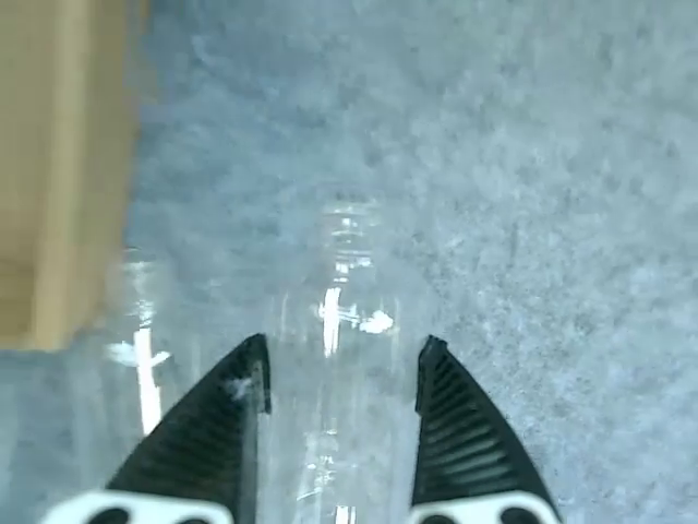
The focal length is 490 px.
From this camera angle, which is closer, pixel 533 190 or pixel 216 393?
pixel 216 393

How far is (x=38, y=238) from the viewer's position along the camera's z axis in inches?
6.15

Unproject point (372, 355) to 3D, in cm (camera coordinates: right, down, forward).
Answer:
(0.4, 3.3, 17.5)

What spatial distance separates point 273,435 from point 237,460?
3.92 inches

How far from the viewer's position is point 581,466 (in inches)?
7.62

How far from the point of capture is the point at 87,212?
0.400 ft

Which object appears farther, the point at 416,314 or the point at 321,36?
the point at 416,314

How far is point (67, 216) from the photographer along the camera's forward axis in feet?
0.382

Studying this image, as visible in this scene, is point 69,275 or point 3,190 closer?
point 69,275

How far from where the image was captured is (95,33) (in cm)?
11.0

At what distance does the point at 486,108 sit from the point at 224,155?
0.083 meters

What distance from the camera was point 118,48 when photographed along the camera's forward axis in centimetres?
12.8

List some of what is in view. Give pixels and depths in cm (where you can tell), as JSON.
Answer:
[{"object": "grey table", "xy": [524, 164], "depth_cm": 15.9}, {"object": "clear plastic bottle", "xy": [344, 274]}]

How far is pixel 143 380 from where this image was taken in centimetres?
17.4

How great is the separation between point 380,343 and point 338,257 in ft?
0.115

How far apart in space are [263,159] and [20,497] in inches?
6.29

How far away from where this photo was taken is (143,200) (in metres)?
0.156

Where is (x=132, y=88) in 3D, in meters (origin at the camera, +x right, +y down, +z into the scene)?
(-0.066, -0.050, 0.143)
